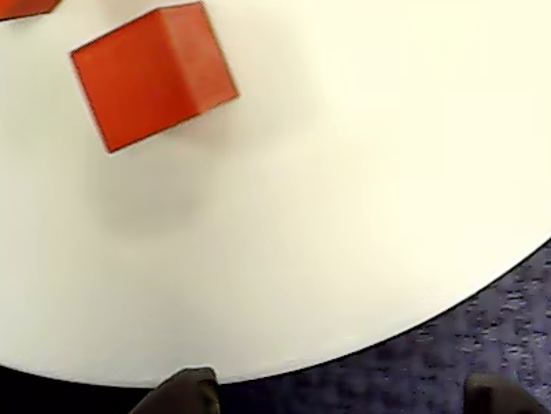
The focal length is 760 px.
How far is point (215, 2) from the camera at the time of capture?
0.17 metres

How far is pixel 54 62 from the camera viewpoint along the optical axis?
188 mm

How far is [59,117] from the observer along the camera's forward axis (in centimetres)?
18.9

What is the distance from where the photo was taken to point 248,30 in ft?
0.56

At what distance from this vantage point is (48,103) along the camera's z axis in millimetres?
189
